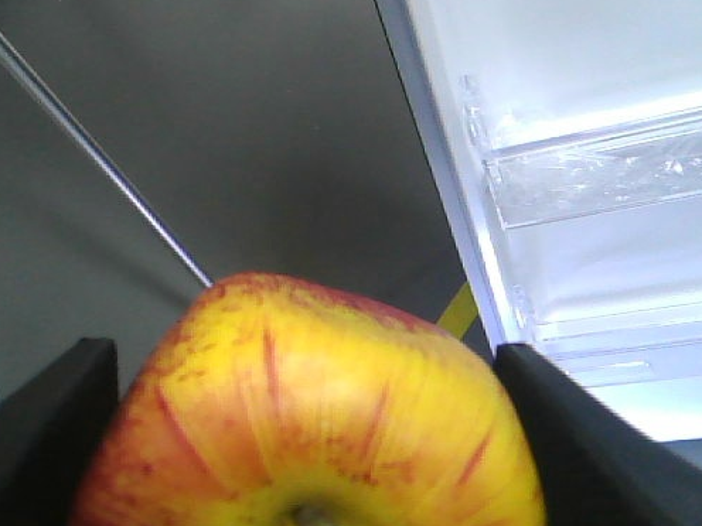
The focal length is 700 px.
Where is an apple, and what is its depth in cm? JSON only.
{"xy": [305, 430], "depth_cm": 8.5}
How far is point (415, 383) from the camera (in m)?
0.089
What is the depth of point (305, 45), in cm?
197.0
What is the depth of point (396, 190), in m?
1.505
